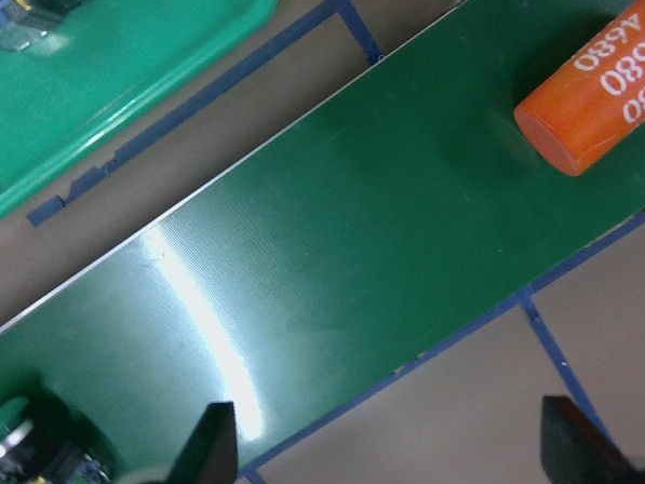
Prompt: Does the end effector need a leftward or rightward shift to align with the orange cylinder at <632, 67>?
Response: right

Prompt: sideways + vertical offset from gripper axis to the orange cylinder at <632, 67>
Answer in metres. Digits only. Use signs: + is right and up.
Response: (0.120, 0.124)

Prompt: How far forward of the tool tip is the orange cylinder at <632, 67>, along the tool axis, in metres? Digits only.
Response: 0.086

